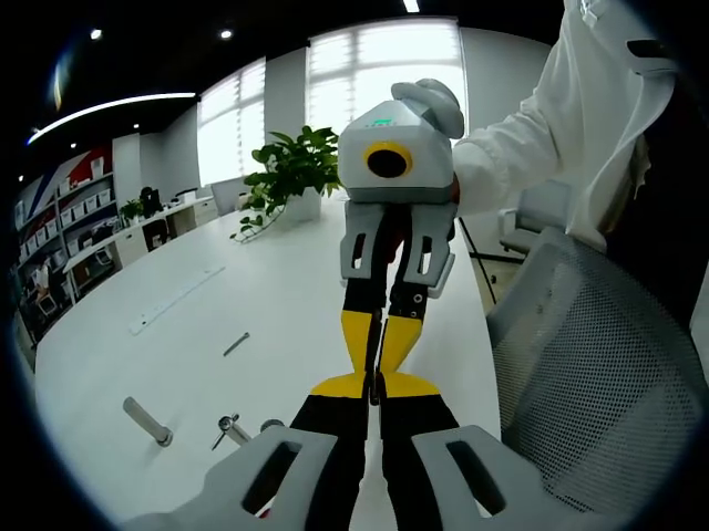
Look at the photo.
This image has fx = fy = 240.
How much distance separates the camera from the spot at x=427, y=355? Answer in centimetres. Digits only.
26.4
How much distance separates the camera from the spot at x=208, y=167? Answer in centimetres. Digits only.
302.3
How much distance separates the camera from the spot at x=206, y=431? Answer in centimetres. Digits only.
15.2
